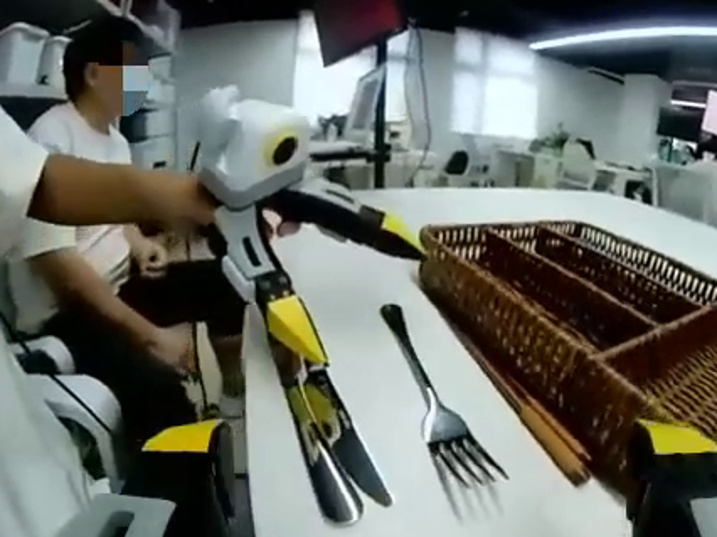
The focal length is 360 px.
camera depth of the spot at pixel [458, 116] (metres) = 3.94
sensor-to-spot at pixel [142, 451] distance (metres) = 0.08
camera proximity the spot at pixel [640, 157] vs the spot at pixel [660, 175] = spot at pixel [660, 175]
